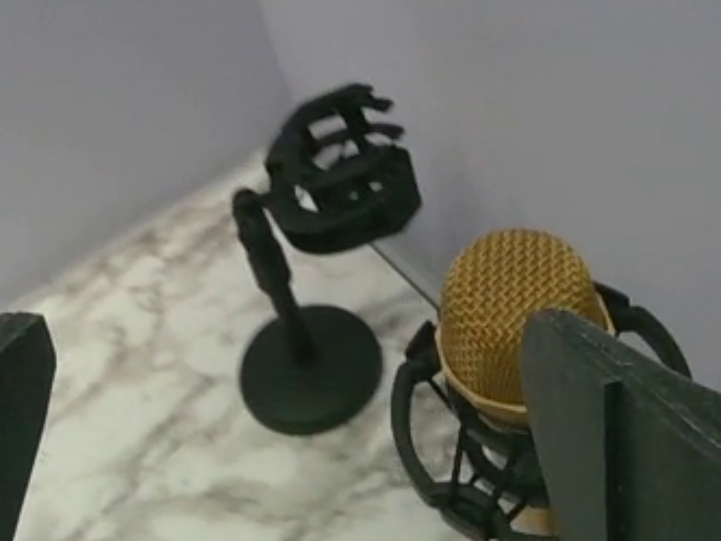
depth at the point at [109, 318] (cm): 72.0
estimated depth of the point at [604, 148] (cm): 44.8
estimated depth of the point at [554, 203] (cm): 51.9
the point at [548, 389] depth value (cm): 13.6
